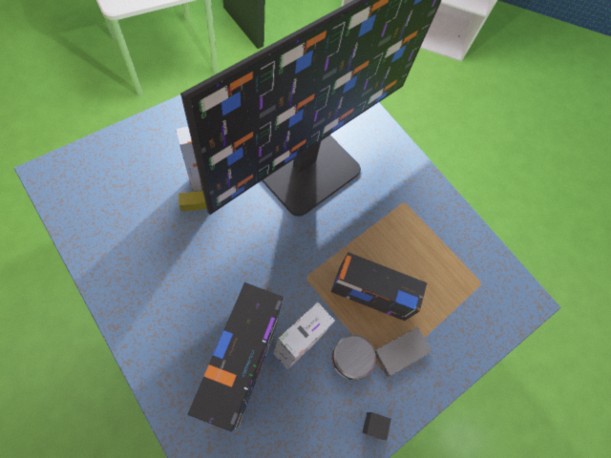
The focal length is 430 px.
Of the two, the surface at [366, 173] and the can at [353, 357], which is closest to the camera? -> The can at [353, 357]
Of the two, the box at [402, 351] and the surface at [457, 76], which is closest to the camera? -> The box at [402, 351]
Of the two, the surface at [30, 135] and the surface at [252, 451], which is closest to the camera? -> The surface at [252, 451]
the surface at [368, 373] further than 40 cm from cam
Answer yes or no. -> Yes
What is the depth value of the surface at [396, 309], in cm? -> 88.2 cm
